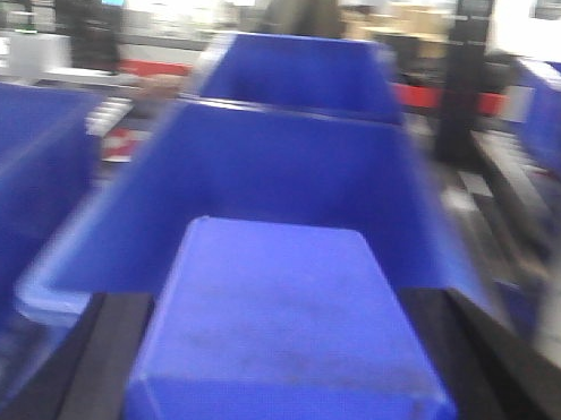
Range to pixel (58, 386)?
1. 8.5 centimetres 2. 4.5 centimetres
1
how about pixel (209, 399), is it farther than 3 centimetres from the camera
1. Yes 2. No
1
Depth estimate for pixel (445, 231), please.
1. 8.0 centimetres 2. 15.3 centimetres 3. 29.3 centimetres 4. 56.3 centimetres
4
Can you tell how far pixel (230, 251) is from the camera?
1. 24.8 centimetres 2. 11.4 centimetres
2
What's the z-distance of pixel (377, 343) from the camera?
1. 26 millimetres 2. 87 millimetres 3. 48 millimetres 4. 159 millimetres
2
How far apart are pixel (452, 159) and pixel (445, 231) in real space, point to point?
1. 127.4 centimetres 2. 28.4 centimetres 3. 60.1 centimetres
3
